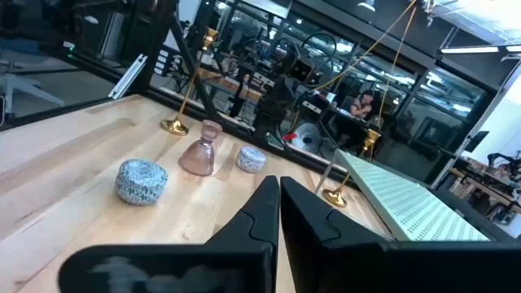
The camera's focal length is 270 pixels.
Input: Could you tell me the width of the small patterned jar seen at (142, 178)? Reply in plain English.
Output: A gripper closing on the small patterned jar seen at (142, 178) needs an opening of about 6.0 cm.
